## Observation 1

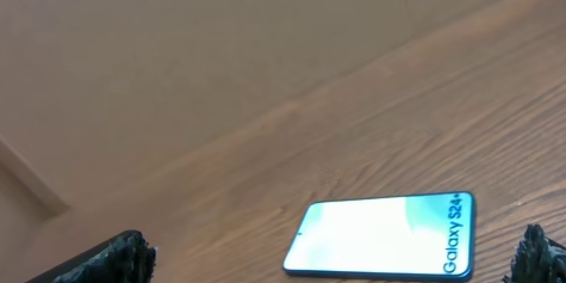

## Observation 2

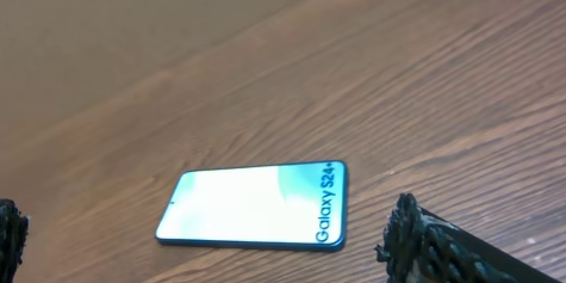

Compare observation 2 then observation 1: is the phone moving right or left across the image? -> right
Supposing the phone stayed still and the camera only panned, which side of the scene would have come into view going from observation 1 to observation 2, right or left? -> right
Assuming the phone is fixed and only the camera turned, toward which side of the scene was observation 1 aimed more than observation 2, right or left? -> left
